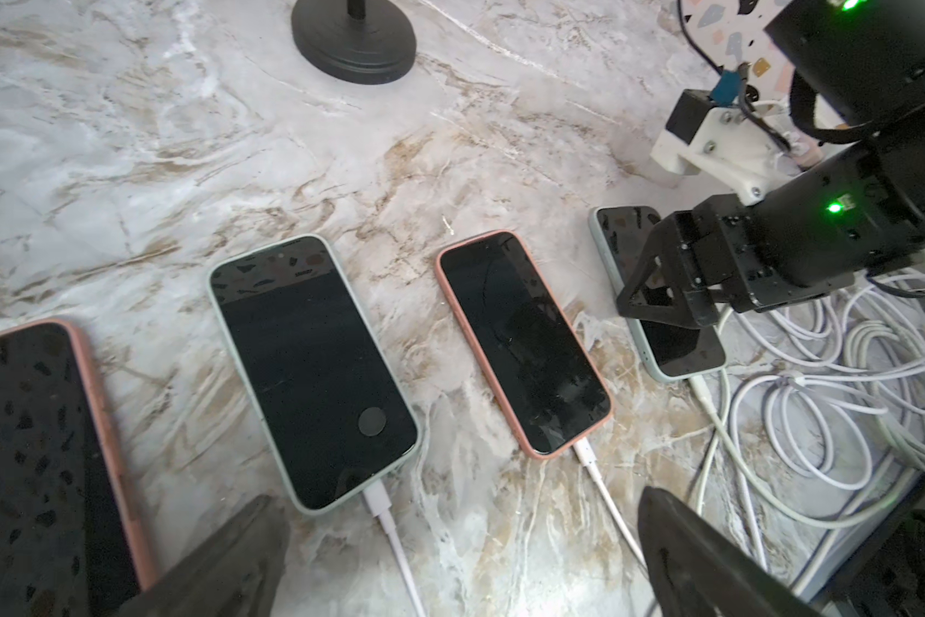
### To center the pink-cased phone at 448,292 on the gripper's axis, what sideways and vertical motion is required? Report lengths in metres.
left by 0.01 m, then down by 0.02 m

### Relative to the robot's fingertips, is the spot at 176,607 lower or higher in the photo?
lower

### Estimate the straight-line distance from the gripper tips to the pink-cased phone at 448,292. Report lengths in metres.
~0.17 m

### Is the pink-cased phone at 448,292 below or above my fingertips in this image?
above

